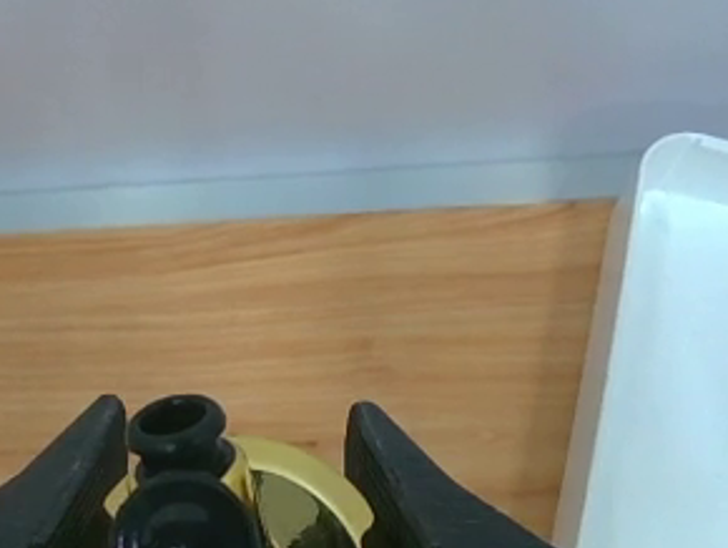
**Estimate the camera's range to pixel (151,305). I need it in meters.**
0.387 meters

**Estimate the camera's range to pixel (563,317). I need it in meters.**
0.393 meters

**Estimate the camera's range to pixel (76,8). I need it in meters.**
0.313 meters

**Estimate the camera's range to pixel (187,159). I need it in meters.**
0.410 meters

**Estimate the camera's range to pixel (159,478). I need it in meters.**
0.099 meters

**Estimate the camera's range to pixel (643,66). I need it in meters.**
0.379 meters

